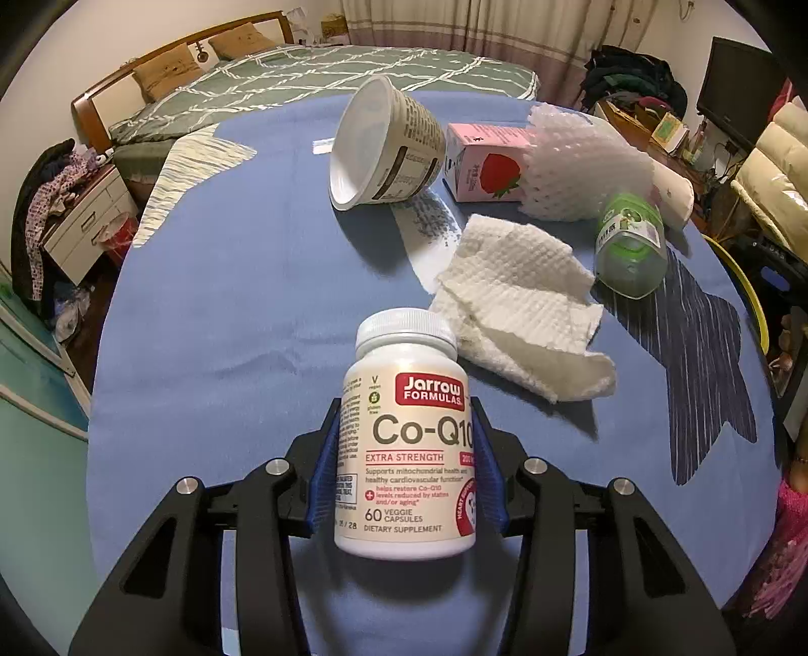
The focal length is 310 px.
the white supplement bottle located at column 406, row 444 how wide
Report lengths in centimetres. 4.2 centimetres
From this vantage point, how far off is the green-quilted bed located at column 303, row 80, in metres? 1.011 metres
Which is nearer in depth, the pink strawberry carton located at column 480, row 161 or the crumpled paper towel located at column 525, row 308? the crumpled paper towel
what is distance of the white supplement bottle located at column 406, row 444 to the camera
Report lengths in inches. 3.3 inches
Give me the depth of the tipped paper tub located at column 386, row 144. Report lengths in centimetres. 14.2 centimetres
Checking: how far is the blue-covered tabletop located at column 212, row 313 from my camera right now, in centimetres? 15.9 centimetres
